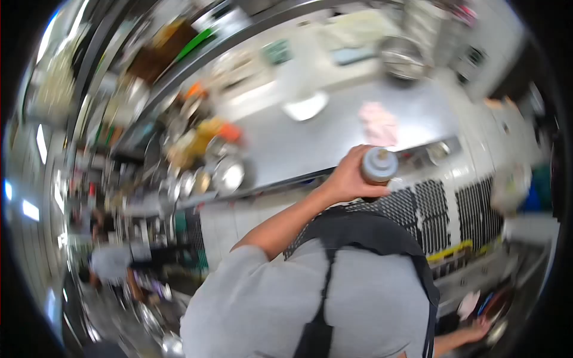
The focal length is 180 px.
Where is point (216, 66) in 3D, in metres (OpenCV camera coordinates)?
(-0.393, -0.627, 0.867)

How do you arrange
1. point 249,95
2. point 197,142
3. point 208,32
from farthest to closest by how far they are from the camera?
point 249,95, point 197,142, point 208,32

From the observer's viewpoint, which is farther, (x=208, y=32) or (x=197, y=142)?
(x=197, y=142)

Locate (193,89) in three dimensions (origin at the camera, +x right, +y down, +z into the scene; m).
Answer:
(-0.539, -0.502, 0.896)

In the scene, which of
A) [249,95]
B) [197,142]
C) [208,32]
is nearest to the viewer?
[208,32]

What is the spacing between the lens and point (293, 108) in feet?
2.252

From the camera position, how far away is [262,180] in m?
0.823

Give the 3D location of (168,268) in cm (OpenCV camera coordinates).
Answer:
(-153.1, 122.5, 181.3)

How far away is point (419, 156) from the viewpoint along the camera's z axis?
1.018 m

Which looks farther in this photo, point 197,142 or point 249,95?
point 249,95

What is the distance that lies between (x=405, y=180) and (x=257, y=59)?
4.430 ft

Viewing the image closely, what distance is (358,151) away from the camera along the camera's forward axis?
0.362 metres

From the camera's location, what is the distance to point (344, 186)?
347 mm

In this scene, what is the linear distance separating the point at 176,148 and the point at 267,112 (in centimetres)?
47.3

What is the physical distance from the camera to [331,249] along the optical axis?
240 mm

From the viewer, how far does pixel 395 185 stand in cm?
124.9

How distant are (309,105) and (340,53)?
1.022 feet

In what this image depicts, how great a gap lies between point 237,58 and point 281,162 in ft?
2.120

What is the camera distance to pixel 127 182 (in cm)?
163.5

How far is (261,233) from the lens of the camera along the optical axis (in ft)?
1.285

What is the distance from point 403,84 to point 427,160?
2.555 feet

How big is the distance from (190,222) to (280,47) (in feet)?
6.727
